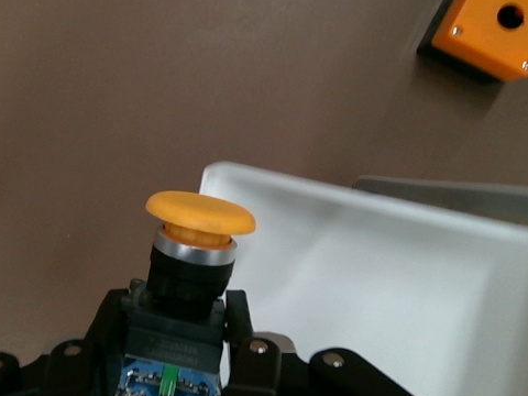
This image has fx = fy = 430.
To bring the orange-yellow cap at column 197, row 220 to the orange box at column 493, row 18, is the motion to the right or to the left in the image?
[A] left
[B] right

[B] right

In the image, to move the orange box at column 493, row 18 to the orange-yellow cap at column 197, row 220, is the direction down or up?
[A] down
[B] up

[A] down

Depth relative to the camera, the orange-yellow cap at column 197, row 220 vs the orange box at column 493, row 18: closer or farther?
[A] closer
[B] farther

[A] closer

